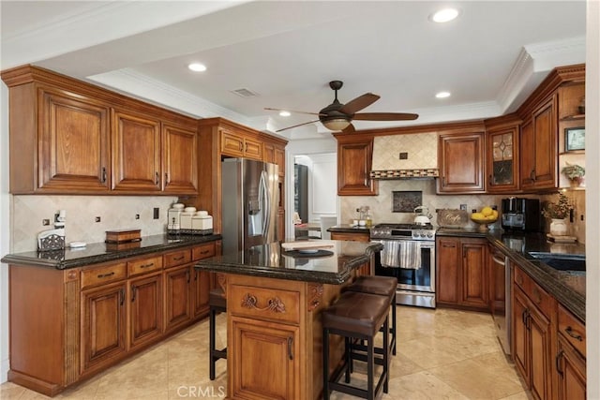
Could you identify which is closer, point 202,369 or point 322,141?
point 202,369

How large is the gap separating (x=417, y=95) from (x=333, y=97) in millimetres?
951

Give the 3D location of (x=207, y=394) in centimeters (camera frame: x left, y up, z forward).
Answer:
(64, -135, 228)

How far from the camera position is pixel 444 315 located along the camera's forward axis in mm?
3869

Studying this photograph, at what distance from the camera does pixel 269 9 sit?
5.46 feet

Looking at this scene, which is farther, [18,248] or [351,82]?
[351,82]

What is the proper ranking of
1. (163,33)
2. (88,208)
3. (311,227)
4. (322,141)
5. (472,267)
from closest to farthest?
(163,33) < (88,208) < (472,267) < (322,141) < (311,227)

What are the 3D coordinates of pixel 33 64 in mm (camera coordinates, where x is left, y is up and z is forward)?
(1896, 967, 2344)

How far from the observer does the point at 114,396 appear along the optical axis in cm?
226

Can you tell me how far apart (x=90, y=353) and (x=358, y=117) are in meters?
2.82

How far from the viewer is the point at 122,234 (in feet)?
10.3

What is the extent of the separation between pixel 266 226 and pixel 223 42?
2.81m

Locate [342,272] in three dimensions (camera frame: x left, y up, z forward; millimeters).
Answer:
(-231, -391, 1783)

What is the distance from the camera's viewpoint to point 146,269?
9.39ft

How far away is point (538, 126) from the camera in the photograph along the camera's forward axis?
316cm

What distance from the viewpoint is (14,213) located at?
2545mm

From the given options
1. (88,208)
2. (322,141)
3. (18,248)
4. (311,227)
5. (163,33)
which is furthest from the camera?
(311,227)

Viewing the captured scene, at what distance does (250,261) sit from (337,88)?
2.10m

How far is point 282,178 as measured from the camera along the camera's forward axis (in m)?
5.75

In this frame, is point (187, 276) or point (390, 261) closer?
point (187, 276)

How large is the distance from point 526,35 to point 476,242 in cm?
235

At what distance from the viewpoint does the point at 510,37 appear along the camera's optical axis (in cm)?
238

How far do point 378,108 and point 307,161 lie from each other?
453 cm
